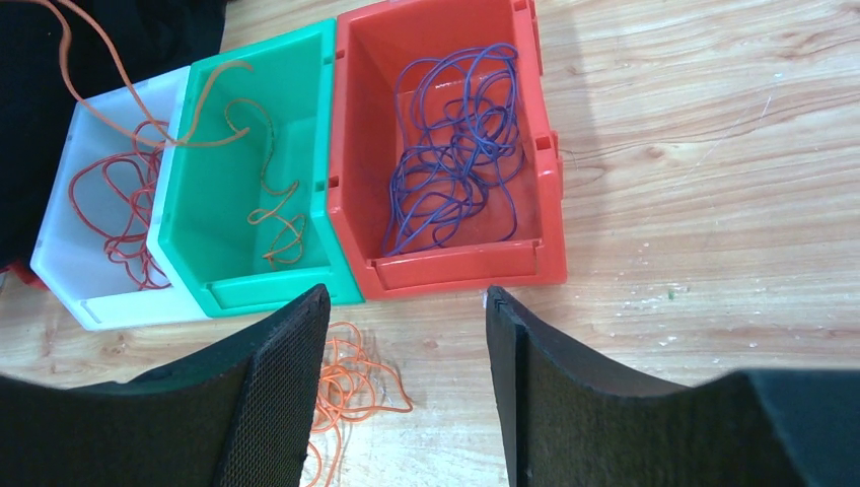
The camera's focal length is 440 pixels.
Question: If this photo were printed on thin paper and viewed from the printed side, on which side would the black garment @ (165, 32) be: left or right?
a. right b. left
Answer: b

Question: If the hand sits mid-frame, which side of it, left or right, has less room to spare because of the black garment @ (165, 32)?
a. right b. left
Answer: b

